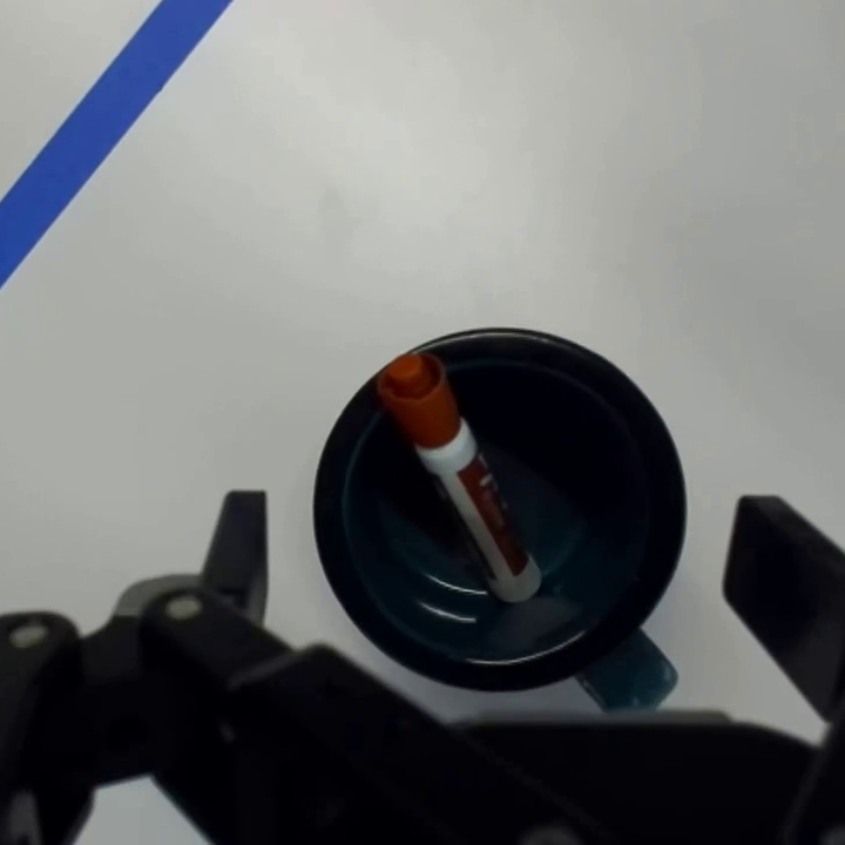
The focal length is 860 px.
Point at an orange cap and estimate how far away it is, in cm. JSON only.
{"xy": [417, 397], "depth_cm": 22.7}
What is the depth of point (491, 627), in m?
0.275
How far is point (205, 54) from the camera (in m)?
0.347
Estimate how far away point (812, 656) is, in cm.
13.2
